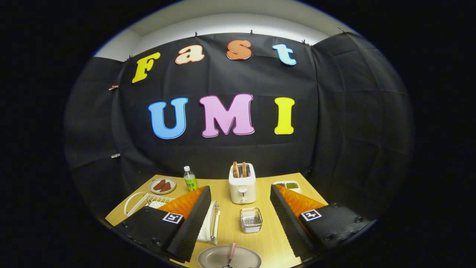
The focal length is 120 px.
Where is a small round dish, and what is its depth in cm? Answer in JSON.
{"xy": [162, 185], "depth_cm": 63.9}
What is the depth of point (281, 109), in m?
0.815
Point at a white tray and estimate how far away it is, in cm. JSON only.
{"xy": [288, 185], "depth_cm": 62.8}
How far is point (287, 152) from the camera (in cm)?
89.7
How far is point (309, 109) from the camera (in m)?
0.834
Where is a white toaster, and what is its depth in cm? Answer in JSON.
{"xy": [242, 184], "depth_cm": 49.2}
